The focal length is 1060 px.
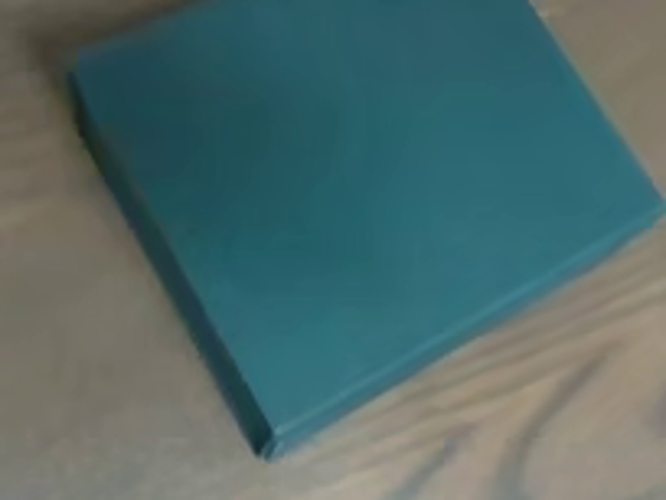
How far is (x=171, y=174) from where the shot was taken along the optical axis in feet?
1.45

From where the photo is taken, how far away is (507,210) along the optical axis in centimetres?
45.7

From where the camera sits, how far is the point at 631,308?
1.790ft

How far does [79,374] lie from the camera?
49.8 cm

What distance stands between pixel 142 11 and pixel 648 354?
1.035ft

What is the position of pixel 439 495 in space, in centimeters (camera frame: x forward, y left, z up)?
(50.4, -5.2, -11.5)

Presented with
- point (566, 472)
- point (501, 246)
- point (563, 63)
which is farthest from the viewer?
point (566, 472)

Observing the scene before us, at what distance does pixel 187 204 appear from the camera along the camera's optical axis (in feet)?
1.45

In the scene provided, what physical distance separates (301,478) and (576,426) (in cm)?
13.8

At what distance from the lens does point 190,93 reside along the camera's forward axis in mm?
454

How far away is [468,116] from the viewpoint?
468 millimetres

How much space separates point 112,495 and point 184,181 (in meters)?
0.15

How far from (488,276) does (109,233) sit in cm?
18.6

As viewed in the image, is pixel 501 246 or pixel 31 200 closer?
pixel 501 246

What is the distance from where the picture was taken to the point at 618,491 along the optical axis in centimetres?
51.7

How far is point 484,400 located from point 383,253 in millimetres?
117

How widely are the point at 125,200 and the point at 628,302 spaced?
0.26 metres

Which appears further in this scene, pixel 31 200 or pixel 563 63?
pixel 31 200

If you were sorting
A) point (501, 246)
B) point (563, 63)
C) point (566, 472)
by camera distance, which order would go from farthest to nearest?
point (566, 472), point (563, 63), point (501, 246)

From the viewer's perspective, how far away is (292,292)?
435 mm

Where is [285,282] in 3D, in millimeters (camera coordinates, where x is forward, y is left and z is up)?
(436, 18, -13)

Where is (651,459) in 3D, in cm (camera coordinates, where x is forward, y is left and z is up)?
(52.4, -16.1, -10.5)

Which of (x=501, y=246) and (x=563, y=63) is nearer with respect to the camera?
(x=501, y=246)
